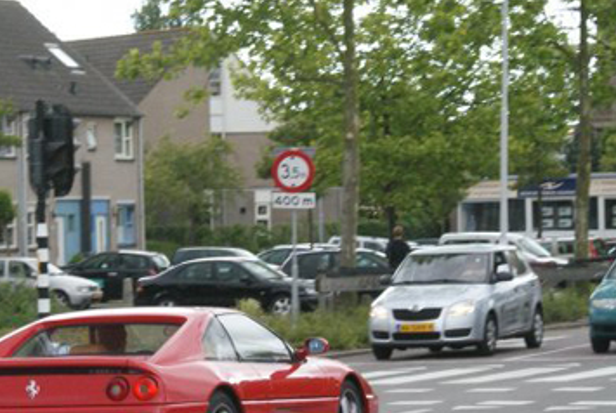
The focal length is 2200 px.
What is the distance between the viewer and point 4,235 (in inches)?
2887

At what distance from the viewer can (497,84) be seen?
58.1m

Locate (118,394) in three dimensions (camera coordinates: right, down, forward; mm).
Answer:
(-1136, 1132, 13169)

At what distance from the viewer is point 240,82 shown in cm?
5516

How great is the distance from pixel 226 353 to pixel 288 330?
67.8 ft

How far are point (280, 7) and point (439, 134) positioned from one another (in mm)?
19431

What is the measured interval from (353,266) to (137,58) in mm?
5851

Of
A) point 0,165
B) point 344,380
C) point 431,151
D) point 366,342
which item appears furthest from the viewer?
point 0,165

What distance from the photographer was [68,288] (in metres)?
51.2

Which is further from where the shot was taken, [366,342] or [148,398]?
[366,342]

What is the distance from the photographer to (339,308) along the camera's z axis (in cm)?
4008

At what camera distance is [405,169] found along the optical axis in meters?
60.5

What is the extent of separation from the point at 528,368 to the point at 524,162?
47898 millimetres

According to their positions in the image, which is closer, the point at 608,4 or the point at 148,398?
the point at 148,398

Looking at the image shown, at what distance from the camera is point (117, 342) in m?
14.1

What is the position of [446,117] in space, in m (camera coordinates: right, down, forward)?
(3.81, -2.45, 60.91)

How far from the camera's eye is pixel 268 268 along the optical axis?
160ft

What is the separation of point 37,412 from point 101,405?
0.42 meters

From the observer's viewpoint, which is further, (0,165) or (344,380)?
(0,165)

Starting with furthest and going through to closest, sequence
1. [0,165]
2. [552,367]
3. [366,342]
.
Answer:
[0,165], [366,342], [552,367]

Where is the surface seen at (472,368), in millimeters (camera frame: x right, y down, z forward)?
(2251, 2218, 30170)

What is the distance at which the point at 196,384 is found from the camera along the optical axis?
44.2 ft

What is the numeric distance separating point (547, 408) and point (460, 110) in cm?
3930
